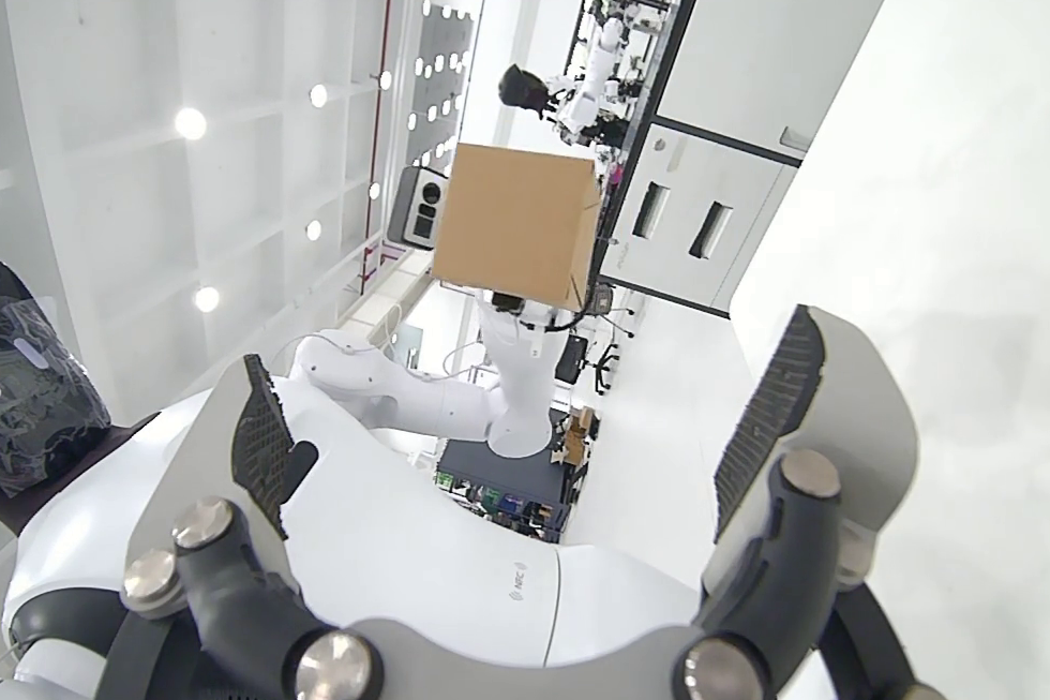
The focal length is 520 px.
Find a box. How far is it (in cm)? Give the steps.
Location: (520, 217)
Edges: (506, 293), (530, 152)
Size in pixels = √((530 - 506)² + (293 - 152)²) = 143 px
Actual size ≈ 8.0 cm
Depth = focal length · actual size / size in pixels = 520 · 8.0 / 143 = 29.1 cm
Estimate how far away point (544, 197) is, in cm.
28.3
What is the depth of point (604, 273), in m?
1.274
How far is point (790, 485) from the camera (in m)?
0.074
